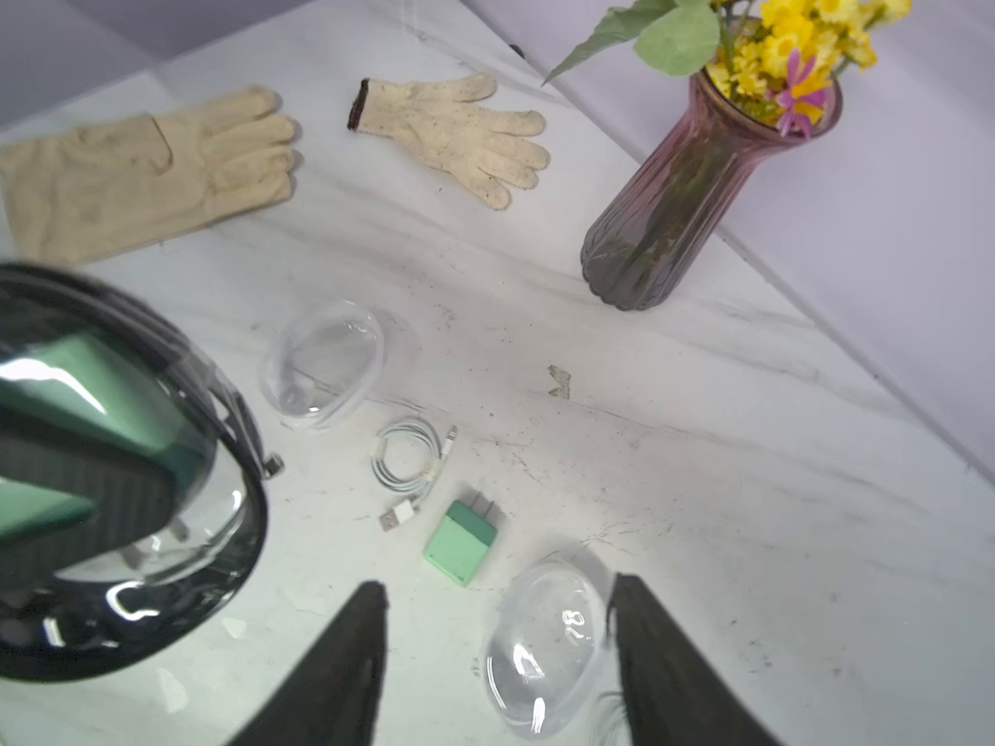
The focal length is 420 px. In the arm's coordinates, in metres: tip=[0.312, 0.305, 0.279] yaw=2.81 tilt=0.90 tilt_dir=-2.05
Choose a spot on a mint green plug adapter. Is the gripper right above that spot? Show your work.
Mint green plug adapter: pixel (456, 552)
Where the gripper would land: (438, 577)
Offset right in the picture ≈ 0.010 m
Offset up in the picture ≈ 0.016 m
Picture right, in the arm's axes = (cos(yaw), sin(yaw)) = (cos(2.81), sin(2.81)) = (-0.946, 0.326)
Picture up, in the arm's axes = (-sin(yaw), cos(yaw)) = (-0.326, -0.946)
Move = offset right * picture right + offset up * picture up = 0.010 * (-0.946, 0.326) + 0.016 * (-0.326, -0.946) = (-0.015, -0.012) m
New position = tip + move = (0.312, 0.305) + (-0.015, -0.012) = (0.297, 0.293) m
Length of the move = sqrt((-0.015)^2 + (-0.012)^2) = 0.019 m
Lined up (within 0.02 m)? 0.019 < 0.02, so yes
